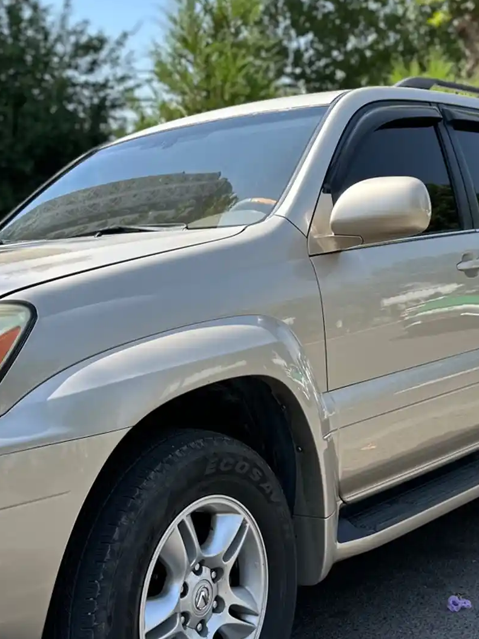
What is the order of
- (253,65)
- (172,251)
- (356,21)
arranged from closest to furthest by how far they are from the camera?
(172,251) → (253,65) → (356,21)

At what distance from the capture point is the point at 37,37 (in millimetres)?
19639

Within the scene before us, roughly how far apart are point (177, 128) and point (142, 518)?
209cm

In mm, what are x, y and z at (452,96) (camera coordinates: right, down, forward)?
(887, -926, 4312)

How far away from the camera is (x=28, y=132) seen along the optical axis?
62.3 ft

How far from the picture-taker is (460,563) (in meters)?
4.30

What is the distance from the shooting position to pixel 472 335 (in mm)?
3867

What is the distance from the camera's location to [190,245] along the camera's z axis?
9.48 ft

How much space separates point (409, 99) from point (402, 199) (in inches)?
41.1

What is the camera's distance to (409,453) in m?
3.51

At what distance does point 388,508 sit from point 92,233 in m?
1.32

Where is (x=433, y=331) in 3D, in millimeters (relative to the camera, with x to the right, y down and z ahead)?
(671, 42, 3618)

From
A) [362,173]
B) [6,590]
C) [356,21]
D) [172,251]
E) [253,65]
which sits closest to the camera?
[6,590]

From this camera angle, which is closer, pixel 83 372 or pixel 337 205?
pixel 83 372

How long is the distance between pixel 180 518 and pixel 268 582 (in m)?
0.39

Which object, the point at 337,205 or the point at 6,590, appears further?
the point at 337,205

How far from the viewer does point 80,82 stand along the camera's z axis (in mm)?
20001

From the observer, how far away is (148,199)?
141 inches

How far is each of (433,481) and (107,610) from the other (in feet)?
5.48

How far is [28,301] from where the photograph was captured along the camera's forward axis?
244cm

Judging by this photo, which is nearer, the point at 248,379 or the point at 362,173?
the point at 248,379

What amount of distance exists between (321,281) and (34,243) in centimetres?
99

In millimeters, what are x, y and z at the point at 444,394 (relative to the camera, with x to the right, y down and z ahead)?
(715, 262, 3654)
